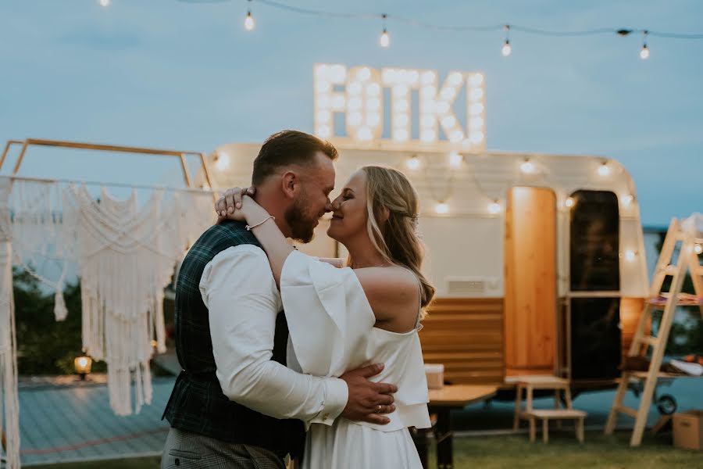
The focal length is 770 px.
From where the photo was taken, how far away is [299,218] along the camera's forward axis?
232 centimetres

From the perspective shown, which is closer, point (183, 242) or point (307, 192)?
point (307, 192)

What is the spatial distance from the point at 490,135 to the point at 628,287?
2144mm

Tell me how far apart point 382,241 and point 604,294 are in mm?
5993

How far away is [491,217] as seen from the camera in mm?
7598

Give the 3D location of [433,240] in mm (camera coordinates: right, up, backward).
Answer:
(794, -56, -7445)

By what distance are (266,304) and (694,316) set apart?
1219cm

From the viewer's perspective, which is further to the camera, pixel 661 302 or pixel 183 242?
pixel 661 302

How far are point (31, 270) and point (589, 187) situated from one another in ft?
17.7

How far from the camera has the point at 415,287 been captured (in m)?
2.25

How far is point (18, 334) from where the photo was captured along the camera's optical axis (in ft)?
33.3

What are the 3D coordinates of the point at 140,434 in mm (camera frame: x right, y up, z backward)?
(-2004, -1900, -7355)

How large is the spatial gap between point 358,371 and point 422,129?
5.86 m

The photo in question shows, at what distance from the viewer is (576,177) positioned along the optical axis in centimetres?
791

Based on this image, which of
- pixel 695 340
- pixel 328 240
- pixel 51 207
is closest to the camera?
pixel 51 207

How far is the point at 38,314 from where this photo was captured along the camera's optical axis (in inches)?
422

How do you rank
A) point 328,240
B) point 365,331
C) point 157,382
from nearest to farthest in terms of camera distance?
1. point 365,331
2. point 328,240
3. point 157,382

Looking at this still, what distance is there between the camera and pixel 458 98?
807 centimetres

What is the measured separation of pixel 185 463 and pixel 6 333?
3282 millimetres

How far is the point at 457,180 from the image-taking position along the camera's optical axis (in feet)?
24.8

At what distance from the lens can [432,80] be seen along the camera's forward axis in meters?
7.91

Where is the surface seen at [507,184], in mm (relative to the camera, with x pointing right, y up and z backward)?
(1548, 493, -7676)

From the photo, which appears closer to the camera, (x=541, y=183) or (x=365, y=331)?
(x=365, y=331)
